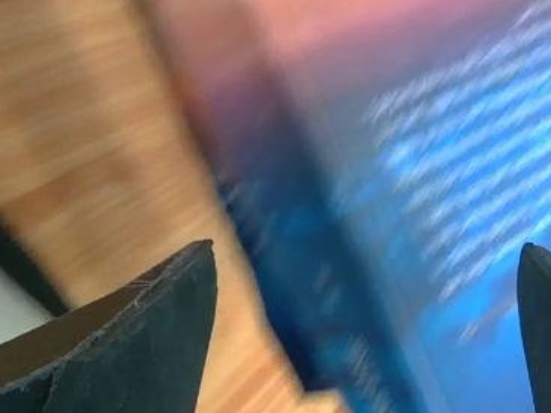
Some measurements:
Camera-to-spot at pixel 15,51 range?
1: 564 millimeters
2: 167 millimeters
3: 91 millimeters
4: 307 millimeters
Answer:
4: 307 millimeters
how far is the spot at pixel 291,145 from the spot at pixel 439,38 in real life
1: 180 millimeters
2: 49 millimeters
3: 94 millimeters
Answer:
2: 49 millimeters
Roughly how far is the spot at pixel 15,51 from the spot at pixel 62,190 in the actual scene?
1: 32 millimeters
2: 66 millimeters
3: 279 millimeters
4: 135 millimeters
Answer:
2: 66 millimeters
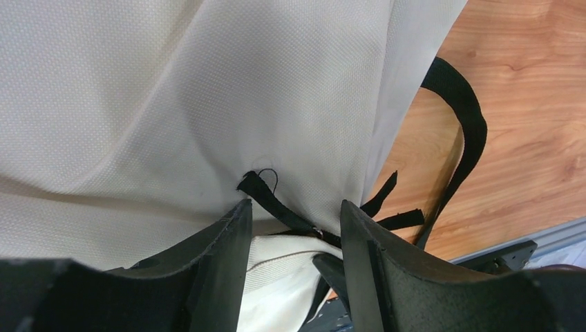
Camera-to-spot at pixel 250,16 range?
1: 185 millimeters
2: 30 millimeters
3: 101 millimeters
4: 55 millimeters
Answer:
3: 101 millimeters
how far is the spot at pixel 504,16 from the spot at pixel 226,209 in real life
1: 117 millimeters
2: 245 millimeters
3: 27 millimeters
4: 56 millimeters
Answer:
2: 245 millimeters
Roughly how far is the spot at pixel 167,76 from the spot at pixel 387,298 in the actual scene?
1: 97 millimeters
2: 63 millimeters
3: 148 millimeters
Answer:
1: 97 millimeters
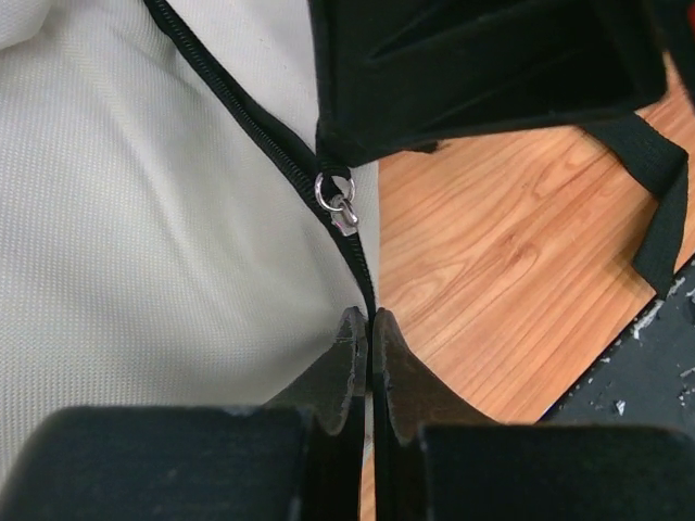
Camera-to-spot at pixel 474,164 range?
1: 49 millimeters
2: 204 millimeters
3: 419 millimeters
4: 100 millimeters
Answer:
2: 204 millimeters
how far is the spot at pixel 474,164 from the spot at pixel 551,265 in real life
1: 57 millimeters
2: 224 millimeters
3: 446 millimeters
4: 113 millimeters
Answer:
1: 57 millimeters
Roughly how far is the spot at pixel 225,328 from the spot at pixel 687,117 in the actual scene?
1: 545 millimeters
2: 252 millimeters
Answer:
2: 252 millimeters
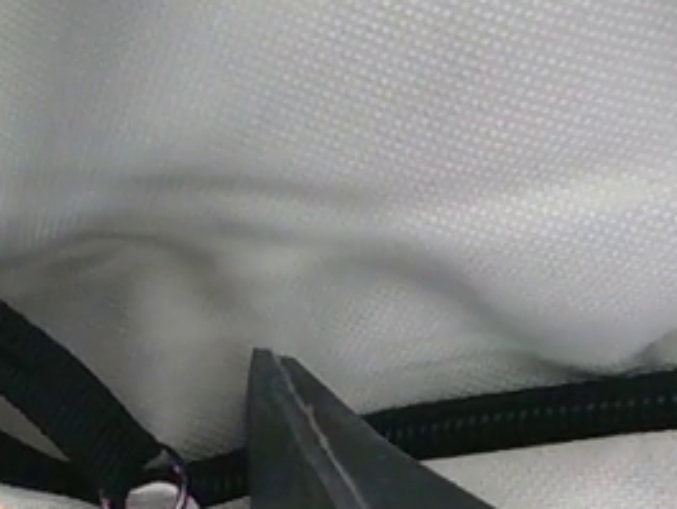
Camera-to-spot at pixel 486,328 range?
1: 146 millimeters
2: 271 millimeters
Answer:
1: 146 millimeters
how far is the spot at pixel 486,328 from the spot at pixel 1,129 in real life
1: 227 millimeters
2: 122 millimeters
3: 420 millimeters
4: 66 millimeters
Answer:
4: 66 millimeters
Roughly how far is the spot at pixel 645,223 from the spot at pixel 152,223 in the actual scene?
1: 116 millimeters
2: 58 millimeters
3: 234 millimeters
Answer:
2: 58 millimeters
